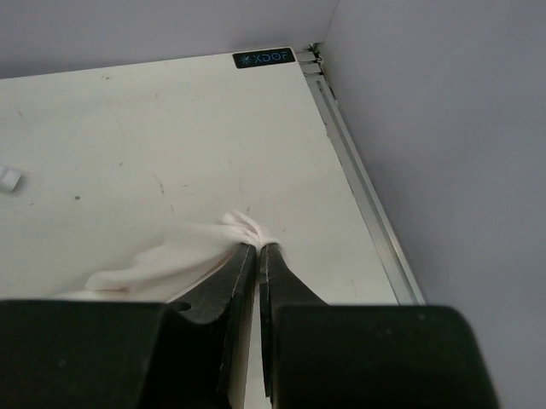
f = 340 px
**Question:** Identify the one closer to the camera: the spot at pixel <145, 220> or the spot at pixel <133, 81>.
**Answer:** spot at pixel <145, 220>

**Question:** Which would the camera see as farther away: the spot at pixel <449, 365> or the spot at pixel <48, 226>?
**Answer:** spot at pixel <48, 226>

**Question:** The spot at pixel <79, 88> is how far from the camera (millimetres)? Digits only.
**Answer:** 512

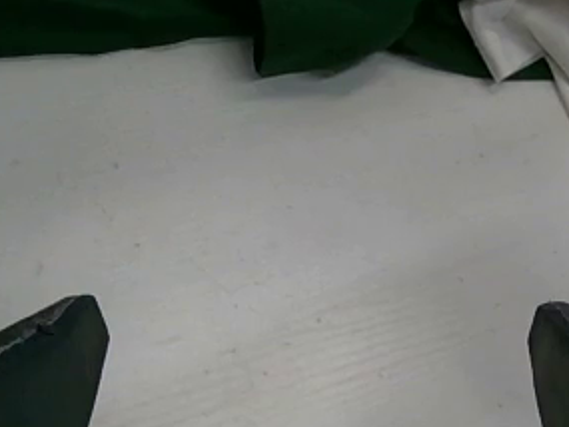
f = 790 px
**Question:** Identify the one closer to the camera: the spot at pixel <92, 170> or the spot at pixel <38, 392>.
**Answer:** spot at pixel <38, 392>

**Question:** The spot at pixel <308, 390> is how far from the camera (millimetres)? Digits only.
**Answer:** 318

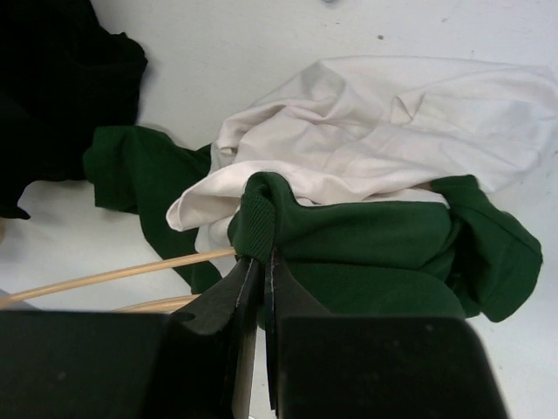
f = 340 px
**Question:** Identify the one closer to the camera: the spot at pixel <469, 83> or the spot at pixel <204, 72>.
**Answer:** spot at pixel <469, 83>

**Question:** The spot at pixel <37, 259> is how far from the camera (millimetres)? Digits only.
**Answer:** 471

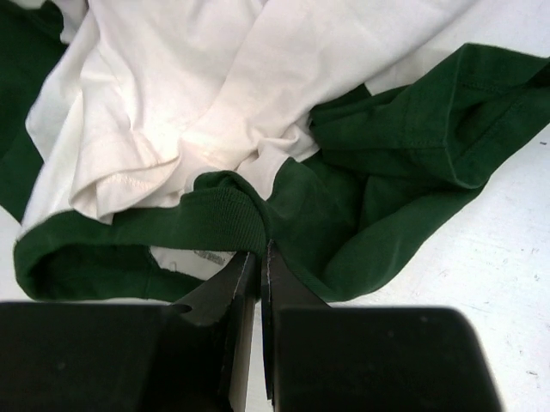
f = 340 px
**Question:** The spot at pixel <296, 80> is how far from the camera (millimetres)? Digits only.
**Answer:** 229

